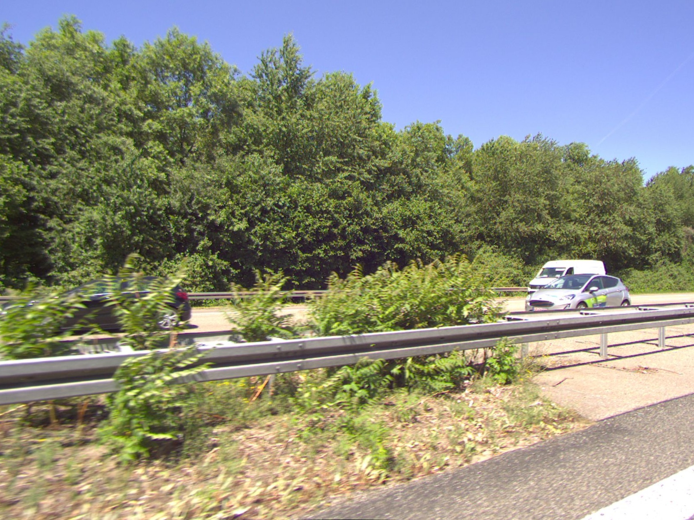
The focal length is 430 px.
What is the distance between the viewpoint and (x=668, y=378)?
554cm

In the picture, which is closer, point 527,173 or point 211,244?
point 211,244

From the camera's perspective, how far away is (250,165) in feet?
90.4

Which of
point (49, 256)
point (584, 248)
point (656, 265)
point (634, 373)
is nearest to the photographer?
point (634, 373)

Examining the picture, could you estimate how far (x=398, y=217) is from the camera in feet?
109

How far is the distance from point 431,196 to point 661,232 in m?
40.8

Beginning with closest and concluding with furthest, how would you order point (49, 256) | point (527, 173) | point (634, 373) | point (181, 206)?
point (634, 373) < point (49, 256) < point (181, 206) < point (527, 173)

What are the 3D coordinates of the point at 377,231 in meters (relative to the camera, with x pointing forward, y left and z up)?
(30.89, -2.22, 2.01)

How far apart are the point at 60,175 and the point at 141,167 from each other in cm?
410

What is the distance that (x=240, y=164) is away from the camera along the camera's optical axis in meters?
28.3

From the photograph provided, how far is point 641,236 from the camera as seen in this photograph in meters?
54.3

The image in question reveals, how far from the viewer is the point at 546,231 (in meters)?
46.4

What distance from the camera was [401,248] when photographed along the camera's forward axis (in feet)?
113

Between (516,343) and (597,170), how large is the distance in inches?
2157

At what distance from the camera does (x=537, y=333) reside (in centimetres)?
599

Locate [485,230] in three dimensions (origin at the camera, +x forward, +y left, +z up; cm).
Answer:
(4269, -1386, 286)

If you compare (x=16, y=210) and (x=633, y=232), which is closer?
(x=16, y=210)

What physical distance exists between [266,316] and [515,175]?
142ft

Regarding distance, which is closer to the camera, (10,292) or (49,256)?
(10,292)

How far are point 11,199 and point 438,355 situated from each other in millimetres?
23454

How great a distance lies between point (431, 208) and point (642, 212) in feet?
121

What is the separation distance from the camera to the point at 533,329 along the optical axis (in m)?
5.89

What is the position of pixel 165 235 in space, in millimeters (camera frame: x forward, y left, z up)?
(25465, 10766, 1377)
